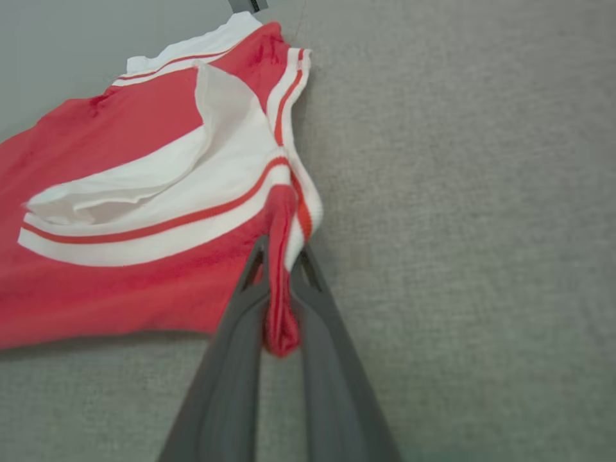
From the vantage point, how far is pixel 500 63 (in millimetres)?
150

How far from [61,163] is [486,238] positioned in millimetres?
268

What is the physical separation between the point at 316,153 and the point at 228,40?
6.21 inches

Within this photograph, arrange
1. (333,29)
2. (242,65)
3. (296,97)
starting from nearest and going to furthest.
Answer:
(296,97) < (242,65) < (333,29)

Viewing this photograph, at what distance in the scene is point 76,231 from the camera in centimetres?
14.9

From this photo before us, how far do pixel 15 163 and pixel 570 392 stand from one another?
0.353 meters

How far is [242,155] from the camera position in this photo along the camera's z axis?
0.478ft

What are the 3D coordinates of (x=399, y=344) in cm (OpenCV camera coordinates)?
(2.9, 3.6, 10.2)

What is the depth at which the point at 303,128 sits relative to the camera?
0.164m

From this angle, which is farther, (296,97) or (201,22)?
(201,22)

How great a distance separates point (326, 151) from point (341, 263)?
59 millimetres

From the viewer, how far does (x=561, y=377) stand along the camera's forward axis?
87mm

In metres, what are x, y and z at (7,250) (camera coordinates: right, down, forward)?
(-0.179, 0.012, 0.169)

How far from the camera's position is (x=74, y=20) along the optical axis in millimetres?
561

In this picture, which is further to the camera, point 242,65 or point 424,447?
point 242,65

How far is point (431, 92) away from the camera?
15.2cm

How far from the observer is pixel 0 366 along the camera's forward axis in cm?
14.8

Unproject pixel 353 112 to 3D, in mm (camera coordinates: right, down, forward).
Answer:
(23, -60, 159)

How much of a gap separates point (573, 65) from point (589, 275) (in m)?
0.099

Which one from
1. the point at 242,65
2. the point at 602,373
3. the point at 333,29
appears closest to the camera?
the point at 602,373

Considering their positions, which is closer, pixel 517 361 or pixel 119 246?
pixel 517 361

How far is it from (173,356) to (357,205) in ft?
0.315

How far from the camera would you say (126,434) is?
0.367 ft
